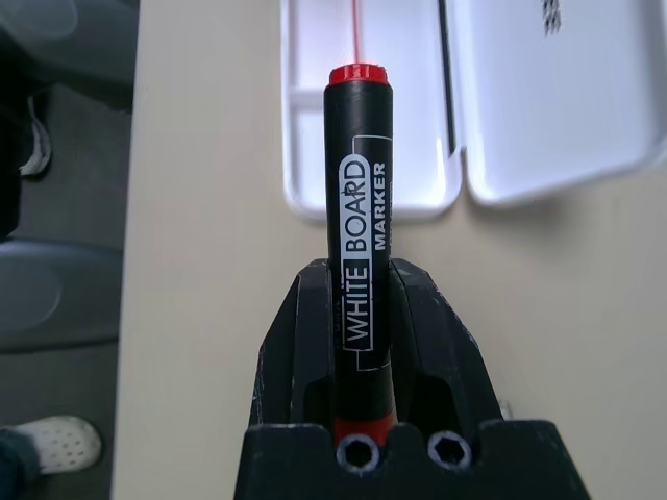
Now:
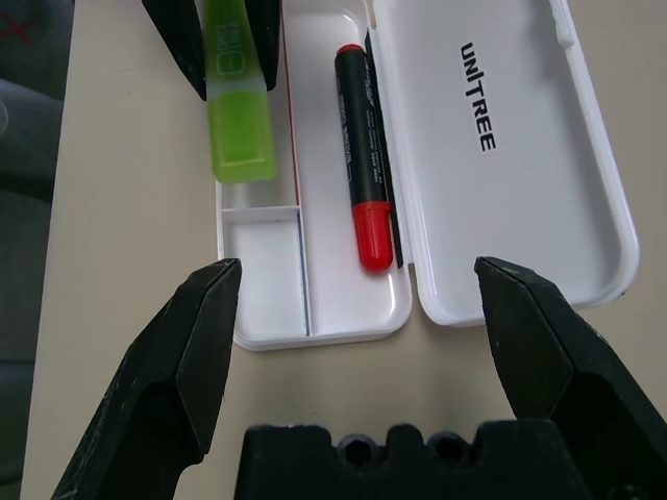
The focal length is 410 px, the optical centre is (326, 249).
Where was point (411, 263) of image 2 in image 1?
[463, 146]
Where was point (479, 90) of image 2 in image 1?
out of view
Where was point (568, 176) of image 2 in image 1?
[628, 45]
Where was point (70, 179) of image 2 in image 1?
[152, 64]
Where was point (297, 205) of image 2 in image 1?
hidden
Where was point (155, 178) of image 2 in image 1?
[227, 64]
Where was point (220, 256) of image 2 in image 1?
[285, 136]
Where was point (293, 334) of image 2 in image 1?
hidden
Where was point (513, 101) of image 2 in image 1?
out of view
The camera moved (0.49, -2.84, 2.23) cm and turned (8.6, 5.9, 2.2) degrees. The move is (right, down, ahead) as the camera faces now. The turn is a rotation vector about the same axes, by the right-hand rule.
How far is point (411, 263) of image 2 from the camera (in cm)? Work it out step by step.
In image 1: (463, 146)
Lens distortion: small
Without the rotation = (463, 146) rotated by (-8.6, -5.9, -2.2) degrees = (412, 207)
Disparity in y = 207 - 263 = -56 px
Pixels from centre = 207 - 249 = -42 px
Depth = (focal length * move down - pixels from centre * move ahead) / disparity = (410 * (-2.84) - (-42) * 2.23) / (-56) = (-1164.4 - (-93.66)) / (-56) = -1070.74 / (-56) = 19.1 cm
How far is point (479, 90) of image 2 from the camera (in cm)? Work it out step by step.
In image 1: out of view, so can't triangulate
Depth ~ 17.8 cm
